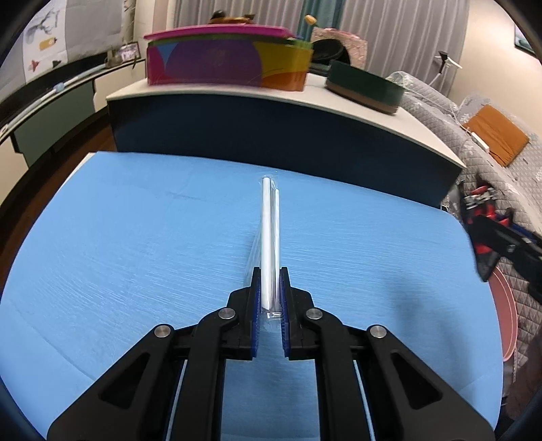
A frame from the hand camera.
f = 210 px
what's the real distance the point at <202, 212> to the blue mat located at <135, 254>
Tell me briefly.
0.083 meters or so.
Need depth of the blue mat located at <135, 254> from the camera. Tell me briefly.
0.165 meters, roughly.
Find the distance between the point at <437, 206> and the point at <304, 209>. Tell me briefly.
Somewhere around 0.270 meters.
